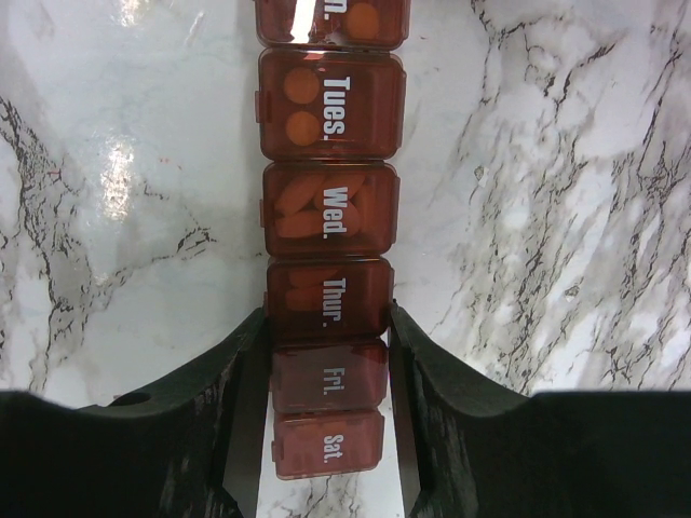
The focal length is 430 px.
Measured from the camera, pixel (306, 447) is 14 centimetres away.
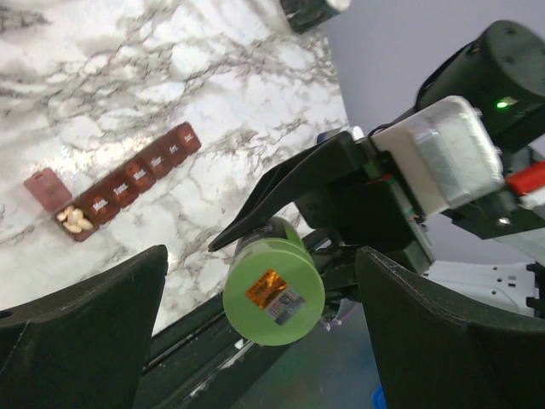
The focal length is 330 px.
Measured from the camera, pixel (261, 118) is 58 centimetres away.
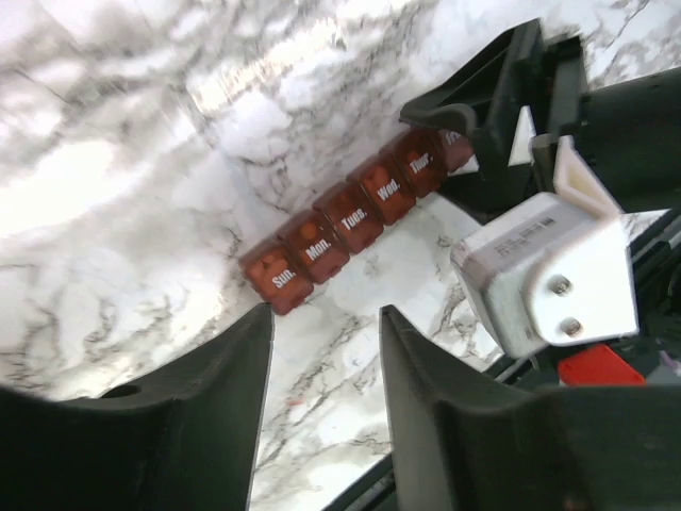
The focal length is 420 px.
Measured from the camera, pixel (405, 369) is 9 centimetres away.
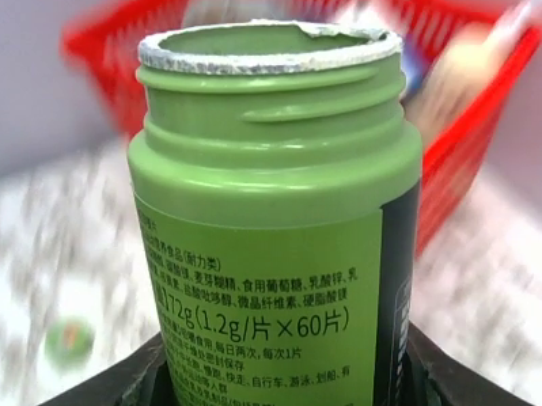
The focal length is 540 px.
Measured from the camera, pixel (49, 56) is 79 centimetres away.
